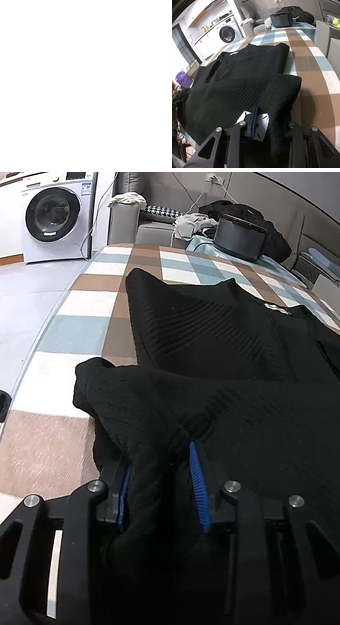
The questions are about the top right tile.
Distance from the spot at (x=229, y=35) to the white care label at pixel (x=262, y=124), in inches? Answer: 102.1
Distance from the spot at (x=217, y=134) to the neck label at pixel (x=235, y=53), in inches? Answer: 13.3
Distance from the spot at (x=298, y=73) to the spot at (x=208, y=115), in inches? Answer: 8.8
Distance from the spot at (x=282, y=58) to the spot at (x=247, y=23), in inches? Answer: 69.2
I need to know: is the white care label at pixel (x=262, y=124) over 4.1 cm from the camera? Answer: Yes
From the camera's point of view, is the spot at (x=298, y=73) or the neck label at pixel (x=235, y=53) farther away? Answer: neck label at pixel (x=235, y=53)
